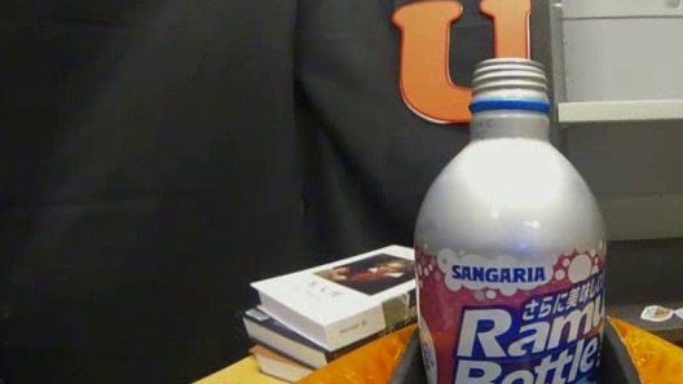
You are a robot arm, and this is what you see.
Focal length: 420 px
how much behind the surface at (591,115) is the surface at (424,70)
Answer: 50.8 centimetres farther.
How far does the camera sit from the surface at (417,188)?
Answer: It's roughly 79.0 centimetres from the lens.
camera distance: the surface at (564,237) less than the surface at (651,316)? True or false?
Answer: true
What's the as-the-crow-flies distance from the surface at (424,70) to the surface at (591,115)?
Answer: About 54.8 centimetres apart.
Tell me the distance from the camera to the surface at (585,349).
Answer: Depth: 9.7 centimetres.
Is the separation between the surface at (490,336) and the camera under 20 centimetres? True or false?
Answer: true
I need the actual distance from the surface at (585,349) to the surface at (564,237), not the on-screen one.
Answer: approx 4.3 centimetres
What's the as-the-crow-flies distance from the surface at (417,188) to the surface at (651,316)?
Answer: I get 56.9 centimetres.
